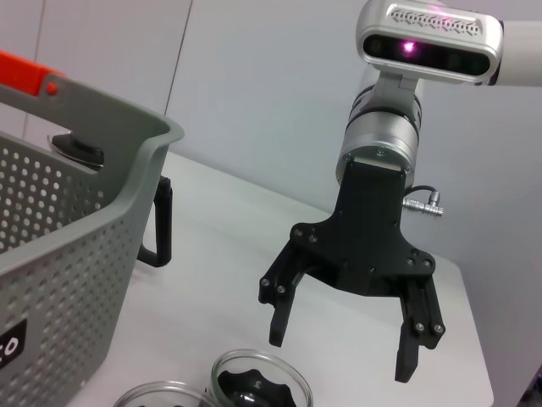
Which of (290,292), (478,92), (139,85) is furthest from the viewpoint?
(139,85)

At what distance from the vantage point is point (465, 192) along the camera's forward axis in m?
0.839

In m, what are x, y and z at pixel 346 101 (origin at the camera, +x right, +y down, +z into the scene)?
(0.133, -0.171, 0.837)

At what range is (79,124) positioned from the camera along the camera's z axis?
39.2cm

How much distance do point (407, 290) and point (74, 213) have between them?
259 millimetres

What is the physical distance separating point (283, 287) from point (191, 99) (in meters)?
0.622

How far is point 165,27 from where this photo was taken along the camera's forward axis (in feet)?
2.851

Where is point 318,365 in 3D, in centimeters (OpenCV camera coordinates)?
(5.0, 14.9, 48.4)

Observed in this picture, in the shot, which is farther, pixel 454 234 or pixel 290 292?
pixel 454 234

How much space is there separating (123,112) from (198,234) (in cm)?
30.0

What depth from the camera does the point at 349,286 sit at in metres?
0.340

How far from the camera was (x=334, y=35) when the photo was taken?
31.97 inches

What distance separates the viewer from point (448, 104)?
2.641 ft

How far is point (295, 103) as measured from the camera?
85.8cm

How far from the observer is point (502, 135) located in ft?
2.625

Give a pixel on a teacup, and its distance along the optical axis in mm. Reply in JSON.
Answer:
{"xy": [258, 388], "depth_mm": 408}

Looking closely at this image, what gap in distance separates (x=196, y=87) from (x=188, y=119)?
0.058 m

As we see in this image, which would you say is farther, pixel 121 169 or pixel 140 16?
pixel 140 16
